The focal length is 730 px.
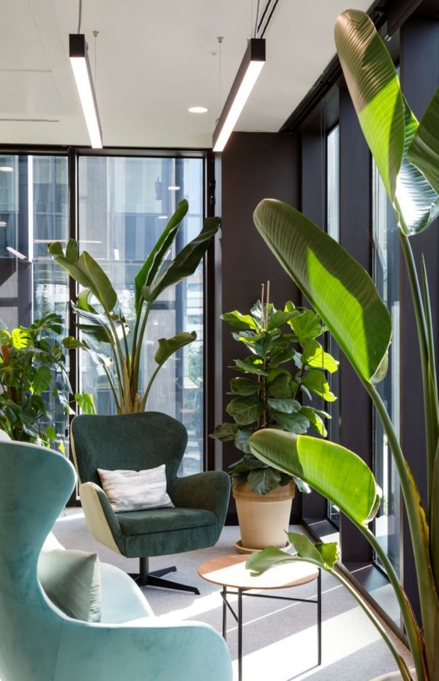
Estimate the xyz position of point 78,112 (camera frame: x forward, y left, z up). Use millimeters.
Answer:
(5078, 983, 1590)

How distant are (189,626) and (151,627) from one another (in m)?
0.11

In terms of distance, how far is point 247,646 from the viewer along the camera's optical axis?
3.35 metres

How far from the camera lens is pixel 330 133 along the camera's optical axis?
211 inches

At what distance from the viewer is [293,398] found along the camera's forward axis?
502 cm

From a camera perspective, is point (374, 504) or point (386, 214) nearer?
point (374, 504)

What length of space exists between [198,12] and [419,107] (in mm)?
1287

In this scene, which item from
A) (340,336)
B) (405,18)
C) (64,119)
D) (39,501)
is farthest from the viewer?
(64,119)

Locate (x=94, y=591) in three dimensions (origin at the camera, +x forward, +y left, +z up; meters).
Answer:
(1.96, 0.34, -0.68)

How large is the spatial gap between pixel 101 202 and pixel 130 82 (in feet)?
5.80

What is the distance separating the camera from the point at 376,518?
4.02 metres

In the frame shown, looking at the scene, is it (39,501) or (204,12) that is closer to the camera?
(39,501)

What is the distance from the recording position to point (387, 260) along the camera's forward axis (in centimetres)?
402

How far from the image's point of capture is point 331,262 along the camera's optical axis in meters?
1.35

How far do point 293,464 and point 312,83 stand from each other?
3.69 metres

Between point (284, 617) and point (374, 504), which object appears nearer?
point (374, 504)

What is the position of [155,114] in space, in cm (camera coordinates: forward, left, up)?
(534, 47, 166)

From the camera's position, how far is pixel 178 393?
6.32 metres

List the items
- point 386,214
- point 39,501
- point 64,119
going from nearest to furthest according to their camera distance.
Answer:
1. point 39,501
2. point 386,214
3. point 64,119

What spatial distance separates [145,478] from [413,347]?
1836mm

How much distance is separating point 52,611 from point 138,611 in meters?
0.64

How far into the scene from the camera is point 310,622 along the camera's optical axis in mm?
3633

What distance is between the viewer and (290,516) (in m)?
5.41
